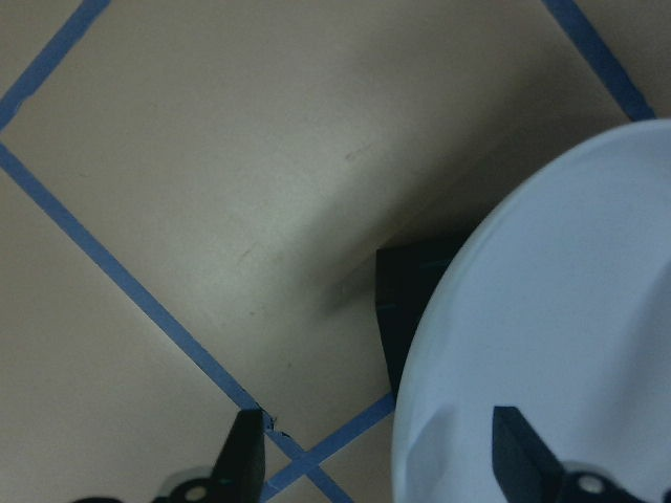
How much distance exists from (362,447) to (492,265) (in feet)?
0.41

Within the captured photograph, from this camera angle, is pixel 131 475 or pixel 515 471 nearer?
pixel 515 471

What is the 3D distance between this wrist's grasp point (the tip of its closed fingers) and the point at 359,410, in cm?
9.9

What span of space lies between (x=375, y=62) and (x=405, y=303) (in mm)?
107

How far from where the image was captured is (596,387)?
22.0 centimetres

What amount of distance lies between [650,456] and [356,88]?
211 mm

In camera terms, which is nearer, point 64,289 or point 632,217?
point 632,217

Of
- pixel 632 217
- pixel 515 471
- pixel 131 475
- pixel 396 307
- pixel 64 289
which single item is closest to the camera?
pixel 515 471

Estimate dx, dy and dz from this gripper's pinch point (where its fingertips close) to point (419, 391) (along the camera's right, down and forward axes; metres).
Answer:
(0.021, -0.001, 0.038)

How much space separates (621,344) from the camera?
0.719 ft

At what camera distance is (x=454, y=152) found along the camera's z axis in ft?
0.72

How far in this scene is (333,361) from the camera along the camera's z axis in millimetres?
250

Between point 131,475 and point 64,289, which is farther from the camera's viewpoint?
point 131,475

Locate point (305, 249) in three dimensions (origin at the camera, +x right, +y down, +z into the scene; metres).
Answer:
(-0.016, -0.002, 0.237)

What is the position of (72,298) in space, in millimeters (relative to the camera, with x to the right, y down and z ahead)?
(-137, 23, 252)

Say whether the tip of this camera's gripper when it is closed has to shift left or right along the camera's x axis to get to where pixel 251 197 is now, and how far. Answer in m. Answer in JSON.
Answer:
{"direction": "left", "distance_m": 0.054}

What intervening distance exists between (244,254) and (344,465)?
128 millimetres

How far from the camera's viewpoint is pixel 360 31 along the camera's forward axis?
21.0 cm

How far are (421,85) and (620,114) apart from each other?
0.09 metres

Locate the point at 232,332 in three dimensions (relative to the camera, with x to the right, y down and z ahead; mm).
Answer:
(-55, 41, 250)

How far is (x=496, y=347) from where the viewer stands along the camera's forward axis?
0.699ft

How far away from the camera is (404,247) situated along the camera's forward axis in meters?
0.23

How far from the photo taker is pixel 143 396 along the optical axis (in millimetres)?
264

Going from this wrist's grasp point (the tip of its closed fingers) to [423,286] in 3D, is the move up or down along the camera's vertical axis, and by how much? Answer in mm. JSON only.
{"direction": "up", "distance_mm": 45}

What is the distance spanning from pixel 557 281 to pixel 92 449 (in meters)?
0.26

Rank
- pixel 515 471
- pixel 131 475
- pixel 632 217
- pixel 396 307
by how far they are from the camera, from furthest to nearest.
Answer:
pixel 131 475 > pixel 632 217 > pixel 396 307 > pixel 515 471

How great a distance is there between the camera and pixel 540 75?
20.9 centimetres
